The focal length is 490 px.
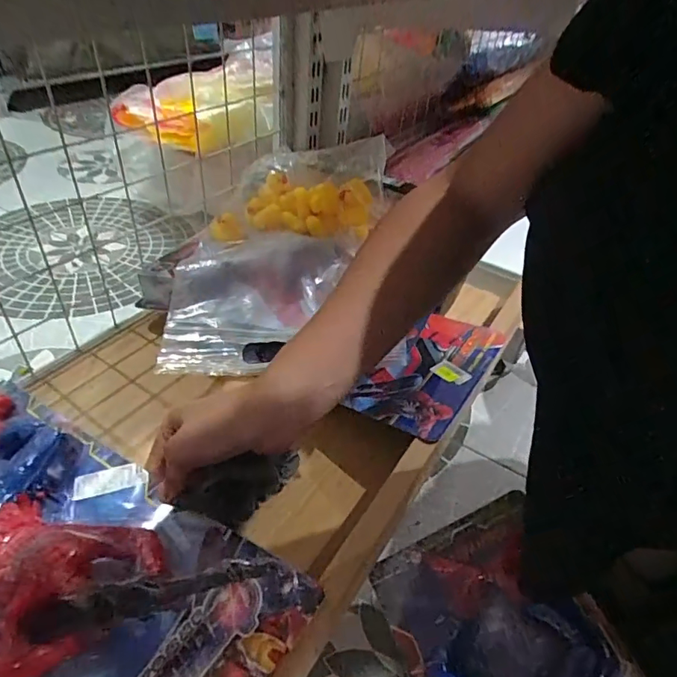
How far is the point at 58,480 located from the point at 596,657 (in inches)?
15.98

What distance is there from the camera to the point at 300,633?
0.922 feet

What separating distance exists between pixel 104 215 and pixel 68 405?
0.612m

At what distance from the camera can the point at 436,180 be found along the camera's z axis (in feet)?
1.146

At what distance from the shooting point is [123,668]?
27.5cm

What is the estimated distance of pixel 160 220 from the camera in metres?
0.892

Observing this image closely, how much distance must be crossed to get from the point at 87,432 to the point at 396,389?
0.273m

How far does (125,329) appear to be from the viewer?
54.8cm

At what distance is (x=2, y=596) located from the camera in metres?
0.277

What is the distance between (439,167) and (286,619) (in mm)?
677

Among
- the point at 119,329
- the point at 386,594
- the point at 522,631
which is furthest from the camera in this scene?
the point at 119,329

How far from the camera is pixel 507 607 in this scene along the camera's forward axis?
375 millimetres

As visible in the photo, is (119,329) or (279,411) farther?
(119,329)

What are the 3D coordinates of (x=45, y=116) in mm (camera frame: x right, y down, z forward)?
(-751, -569, 1258)

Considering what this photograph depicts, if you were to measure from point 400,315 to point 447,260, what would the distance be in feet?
0.168

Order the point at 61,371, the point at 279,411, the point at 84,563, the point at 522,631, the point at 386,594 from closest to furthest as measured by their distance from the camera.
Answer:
the point at 84,563 → the point at 279,411 → the point at 522,631 → the point at 386,594 → the point at 61,371

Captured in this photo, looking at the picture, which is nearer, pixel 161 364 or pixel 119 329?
pixel 161 364

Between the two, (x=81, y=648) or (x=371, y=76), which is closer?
(x=81, y=648)

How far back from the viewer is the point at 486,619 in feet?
1.240

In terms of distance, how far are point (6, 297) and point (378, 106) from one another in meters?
0.694

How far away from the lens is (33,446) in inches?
14.83

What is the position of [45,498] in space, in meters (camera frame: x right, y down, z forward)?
(-0.209, 0.114, 0.350)

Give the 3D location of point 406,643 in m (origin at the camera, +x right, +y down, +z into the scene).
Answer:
(0.055, 0.248, 0.398)
